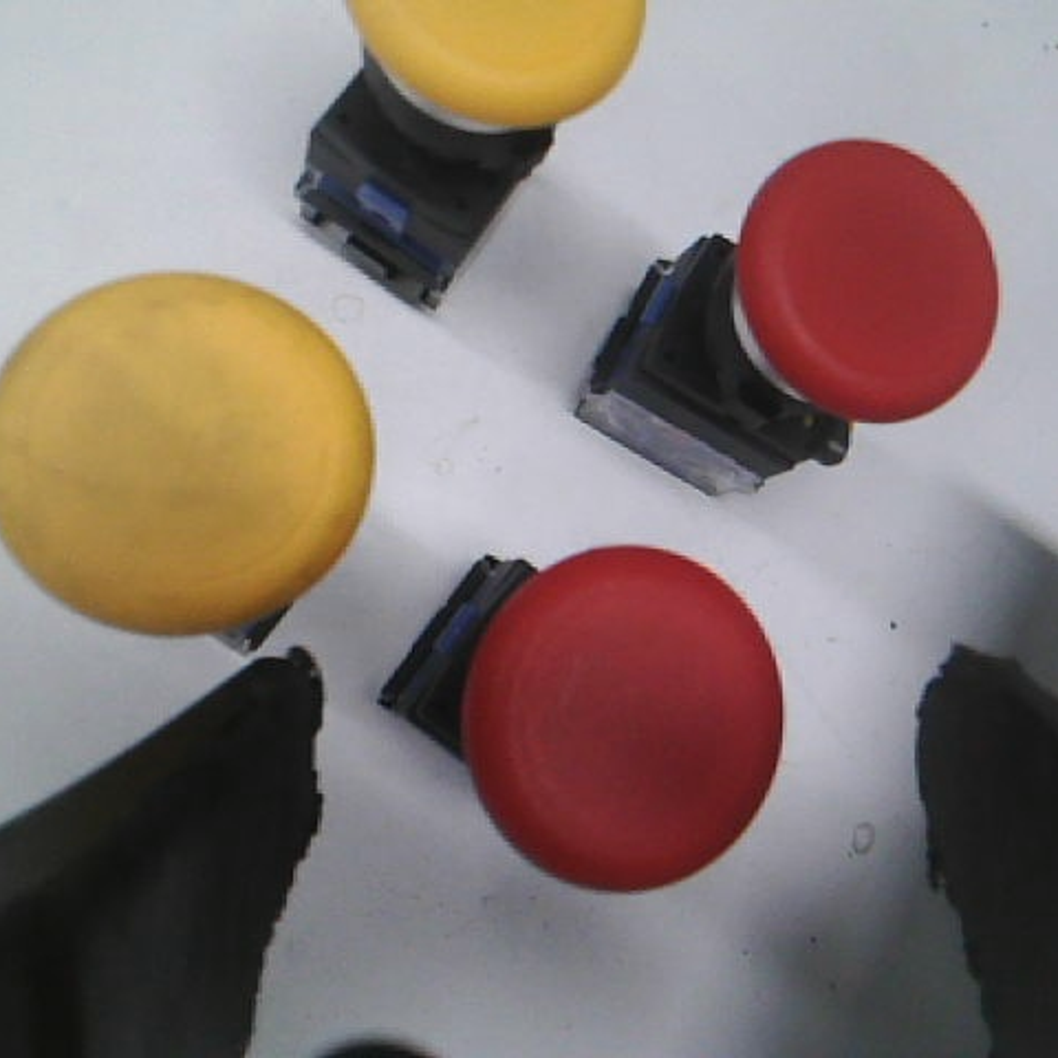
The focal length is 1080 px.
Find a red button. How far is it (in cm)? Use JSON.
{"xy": [620, 706], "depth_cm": 12.2}
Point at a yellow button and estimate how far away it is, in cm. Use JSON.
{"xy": [179, 430], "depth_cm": 11.2}
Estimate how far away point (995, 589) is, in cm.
23.0
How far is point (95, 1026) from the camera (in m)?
0.073
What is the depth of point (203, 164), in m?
0.190
